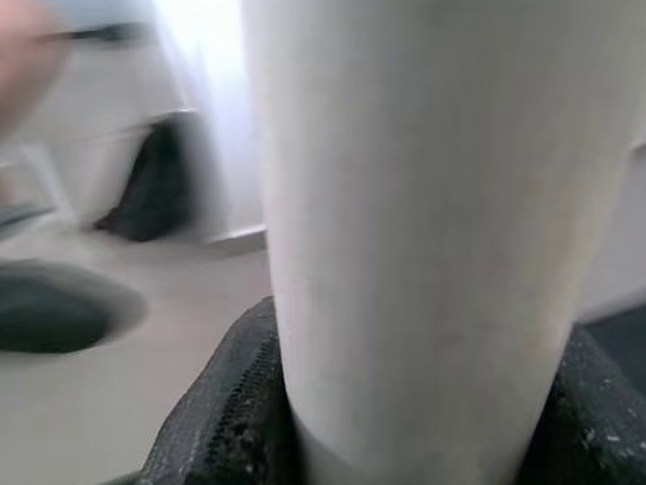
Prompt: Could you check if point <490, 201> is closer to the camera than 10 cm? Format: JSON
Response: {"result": true}

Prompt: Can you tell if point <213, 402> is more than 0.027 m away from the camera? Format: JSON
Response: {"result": true}

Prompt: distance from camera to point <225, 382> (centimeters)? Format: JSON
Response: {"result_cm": 6.5}

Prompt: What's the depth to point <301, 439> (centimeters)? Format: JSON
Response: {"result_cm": 6.6}

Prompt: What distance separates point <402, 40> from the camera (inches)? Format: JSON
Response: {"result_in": 1.6}

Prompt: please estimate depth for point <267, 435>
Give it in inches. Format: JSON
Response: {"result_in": 2.4}

